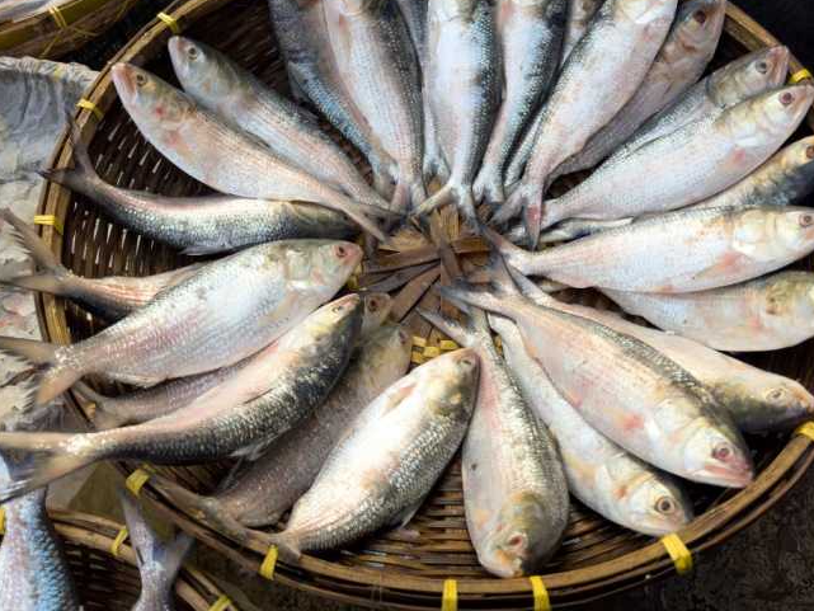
Operator: what length is the silver fish at column 211, row 414
Give it in cm. Tell me briefly.
Robot: About 35.6 cm, I think.
